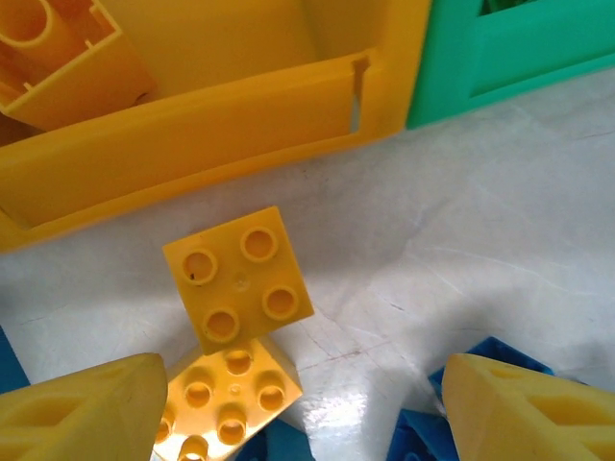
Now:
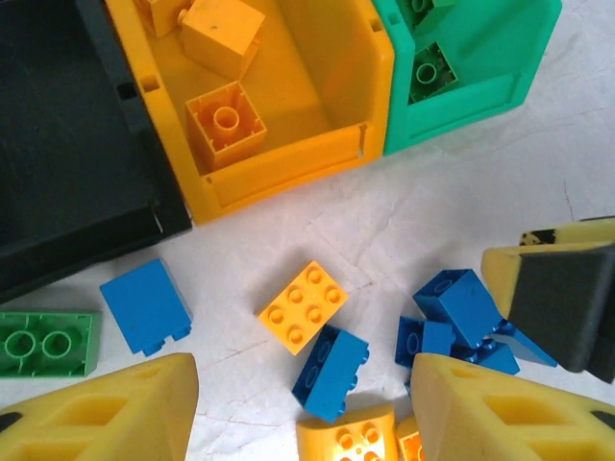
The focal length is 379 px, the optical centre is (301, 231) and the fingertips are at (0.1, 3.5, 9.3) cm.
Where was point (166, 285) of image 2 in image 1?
out of view
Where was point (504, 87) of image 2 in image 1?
out of view
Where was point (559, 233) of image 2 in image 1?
out of view
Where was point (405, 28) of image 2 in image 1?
out of view
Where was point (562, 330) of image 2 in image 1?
out of view
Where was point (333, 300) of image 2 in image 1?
[270, 401]
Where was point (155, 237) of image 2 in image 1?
out of view
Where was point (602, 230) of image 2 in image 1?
out of view
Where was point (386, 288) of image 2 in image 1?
[384, 361]
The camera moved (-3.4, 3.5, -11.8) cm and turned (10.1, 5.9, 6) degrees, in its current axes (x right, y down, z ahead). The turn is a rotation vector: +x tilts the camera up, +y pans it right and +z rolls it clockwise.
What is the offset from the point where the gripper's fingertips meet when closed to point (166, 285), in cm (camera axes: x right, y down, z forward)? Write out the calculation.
Same point in image 1: out of view, so can't triangulate
Depth by eye ≈ 19.4 cm
Right of the camera = (x - centre x) * depth / focal length = (166 - 301) * 19.4 / 379 = -6.9 cm
Down from the camera = (y - centre y) * depth / focal length = (285 - 231) * 19.4 / 379 = 2.8 cm
Offset = (right, down, depth) - fingertips = (-6.9, 2.8, 19.4) - (0.1, 3.5, 9.3) = (-7.0, -0.7, 10.1) cm
If I closed now, would that point be between the fingertips? no
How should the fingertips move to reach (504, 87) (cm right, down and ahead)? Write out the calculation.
Same point in image 1: out of view, so can't triangulate
Depth by eye ≈ 25.2 cm
Right of the camera ≈ 13.7 cm
Down from the camera ≈ -9.7 cm
Offset = (right, down, depth) - fingertips = (13.7, -9.7, 25.2) - (0.1, 3.5, 9.3) = (13.6, -13.2, 15.9) cm
If I closed now, would that point be between the fingertips? no
